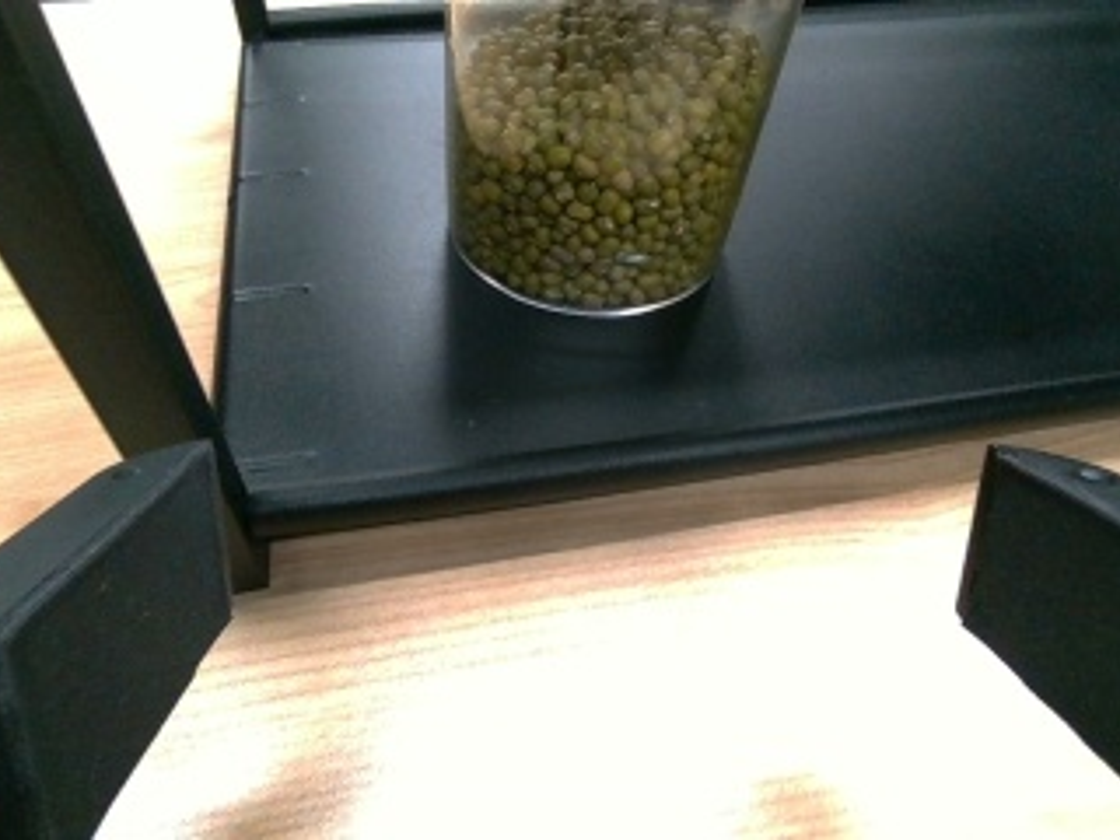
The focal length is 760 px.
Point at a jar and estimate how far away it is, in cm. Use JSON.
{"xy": [607, 96], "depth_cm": 13.0}
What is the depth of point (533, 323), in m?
0.158
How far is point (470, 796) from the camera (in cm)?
10.8
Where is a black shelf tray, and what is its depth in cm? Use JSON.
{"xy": [992, 260], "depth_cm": 17.8}
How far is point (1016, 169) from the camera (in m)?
0.206
